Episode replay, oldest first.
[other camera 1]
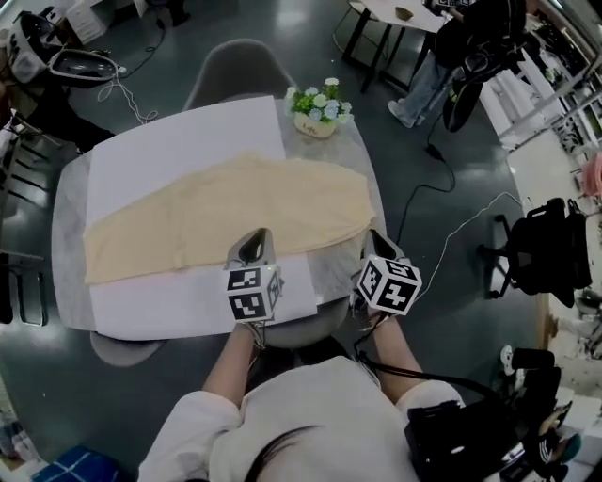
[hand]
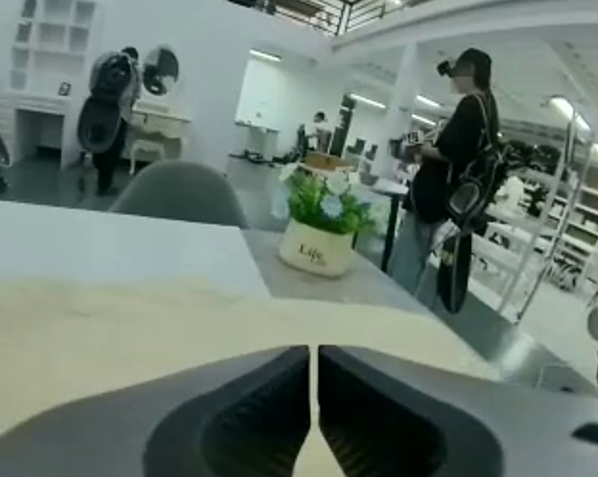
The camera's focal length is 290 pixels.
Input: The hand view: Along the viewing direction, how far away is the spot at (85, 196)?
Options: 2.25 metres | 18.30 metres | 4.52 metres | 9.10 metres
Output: 2.25 metres
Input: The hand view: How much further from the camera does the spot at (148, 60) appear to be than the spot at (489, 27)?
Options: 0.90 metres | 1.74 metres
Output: 0.90 metres
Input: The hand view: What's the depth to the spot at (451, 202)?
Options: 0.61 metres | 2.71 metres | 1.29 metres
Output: 1.29 metres
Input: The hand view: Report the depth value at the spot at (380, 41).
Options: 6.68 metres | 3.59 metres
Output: 3.59 metres
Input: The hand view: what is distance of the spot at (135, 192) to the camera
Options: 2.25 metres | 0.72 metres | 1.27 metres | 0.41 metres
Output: 0.72 metres
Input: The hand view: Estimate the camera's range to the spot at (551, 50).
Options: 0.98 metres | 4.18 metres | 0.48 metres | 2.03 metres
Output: 2.03 metres
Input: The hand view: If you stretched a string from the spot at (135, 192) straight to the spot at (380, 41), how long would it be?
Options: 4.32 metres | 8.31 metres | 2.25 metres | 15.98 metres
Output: 4.32 metres
